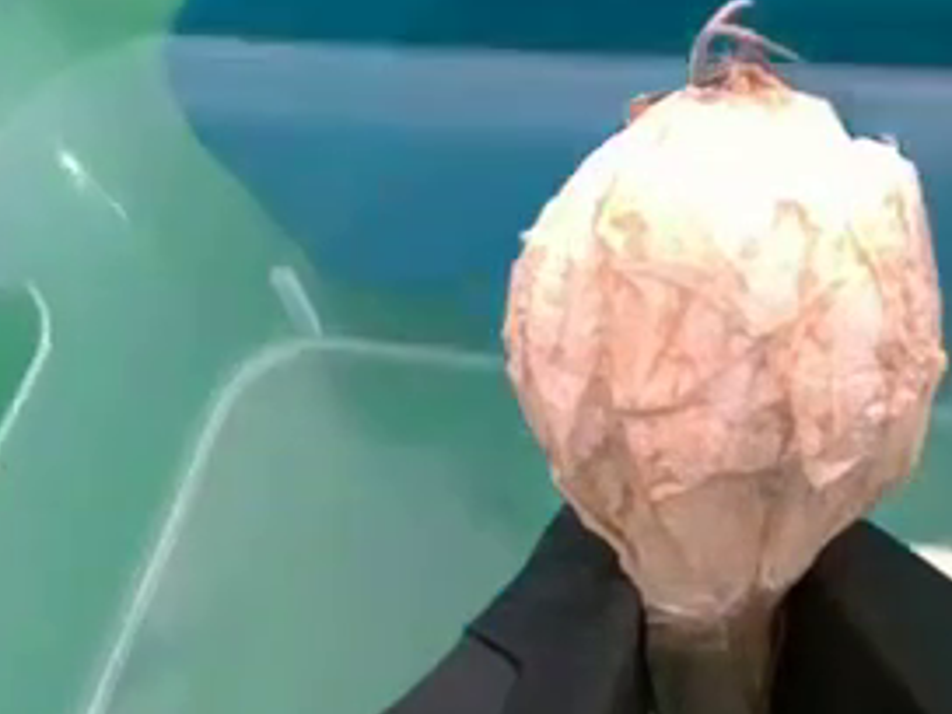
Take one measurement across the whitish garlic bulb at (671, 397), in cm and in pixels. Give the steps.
Physical size ~ 3.2 cm
Edges: (504, 333), (893, 482)
Size in the image = sqrt((893 - 504)**2 + (482 - 333)**2) = 417 px
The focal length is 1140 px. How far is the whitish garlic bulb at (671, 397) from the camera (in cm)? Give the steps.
Depth = focal length * physical size / size in the image = 1140 * 3.2 / 417 = 8.7 cm
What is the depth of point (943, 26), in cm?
29.8
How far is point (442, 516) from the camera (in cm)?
23.6
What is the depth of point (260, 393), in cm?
25.9
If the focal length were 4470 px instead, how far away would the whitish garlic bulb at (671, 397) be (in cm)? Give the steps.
Depth = focal length * physical size / size in the image = 4470 * 3.2 / 417 = 34.3 cm
